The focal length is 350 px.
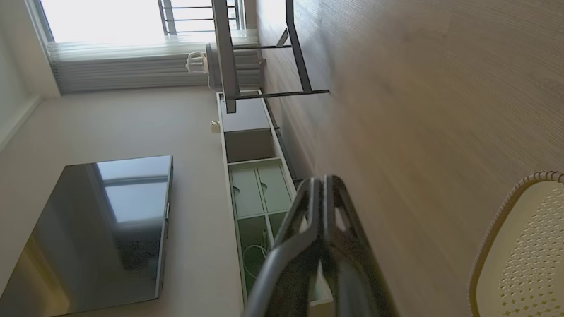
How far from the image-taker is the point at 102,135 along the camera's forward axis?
3023mm

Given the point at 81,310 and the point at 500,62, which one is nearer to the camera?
the point at 500,62

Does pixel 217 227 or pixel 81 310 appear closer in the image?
pixel 81 310

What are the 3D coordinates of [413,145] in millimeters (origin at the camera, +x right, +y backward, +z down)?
(341, -881, -34)

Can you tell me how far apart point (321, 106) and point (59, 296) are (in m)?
1.487

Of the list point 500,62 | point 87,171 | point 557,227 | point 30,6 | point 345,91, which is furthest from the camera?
point 30,6

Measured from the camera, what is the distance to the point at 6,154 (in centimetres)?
283.4

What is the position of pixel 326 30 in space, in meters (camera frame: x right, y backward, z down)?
(0.191, -1.442, -0.546)

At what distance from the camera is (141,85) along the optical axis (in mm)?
3708

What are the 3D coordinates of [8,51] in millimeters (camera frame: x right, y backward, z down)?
(-2475, -3290, -977)

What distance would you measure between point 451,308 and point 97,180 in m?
2.238

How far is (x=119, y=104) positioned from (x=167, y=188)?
1.568m

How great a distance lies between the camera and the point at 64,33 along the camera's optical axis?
3594 mm

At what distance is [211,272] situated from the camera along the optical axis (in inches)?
76.22

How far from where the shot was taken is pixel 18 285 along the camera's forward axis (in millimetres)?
1774

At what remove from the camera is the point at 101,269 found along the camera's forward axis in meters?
1.846

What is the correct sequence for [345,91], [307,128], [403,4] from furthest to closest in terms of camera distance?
[307,128], [345,91], [403,4]

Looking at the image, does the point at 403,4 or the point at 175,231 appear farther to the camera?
the point at 175,231

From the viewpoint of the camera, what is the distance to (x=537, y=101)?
0.489 metres

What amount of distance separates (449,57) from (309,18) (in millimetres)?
1127

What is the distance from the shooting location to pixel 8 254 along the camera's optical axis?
6.791 feet

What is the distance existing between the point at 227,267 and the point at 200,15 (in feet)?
9.063

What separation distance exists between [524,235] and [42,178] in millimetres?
2927
